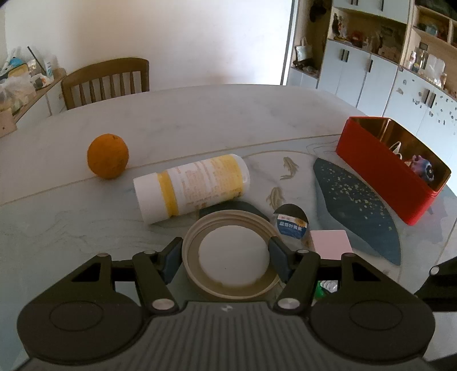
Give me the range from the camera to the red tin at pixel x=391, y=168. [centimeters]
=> Maybe 22.3 cm.
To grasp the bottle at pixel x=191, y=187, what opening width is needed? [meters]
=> I'd estimate 0.042 m.
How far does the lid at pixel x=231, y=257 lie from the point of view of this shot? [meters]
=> The camera is 0.144 m from the lid at pixel x=231, y=257.
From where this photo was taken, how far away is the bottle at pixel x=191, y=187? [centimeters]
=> 18.2 cm from the camera.
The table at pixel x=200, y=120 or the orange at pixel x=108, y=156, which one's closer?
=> Looks like the orange.
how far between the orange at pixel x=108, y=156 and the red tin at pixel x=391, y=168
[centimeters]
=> I'd say 35.3 cm.
